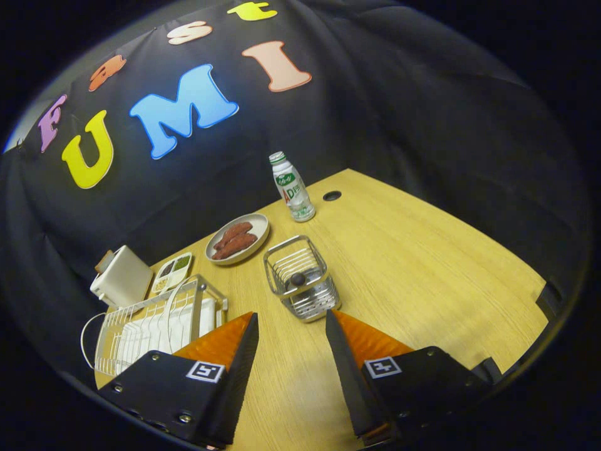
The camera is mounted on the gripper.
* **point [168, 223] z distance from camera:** 25in.
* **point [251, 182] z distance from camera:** 27in.
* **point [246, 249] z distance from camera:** 18in.
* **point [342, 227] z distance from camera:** 18in.
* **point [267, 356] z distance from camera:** 9in.
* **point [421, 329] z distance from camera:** 7in.
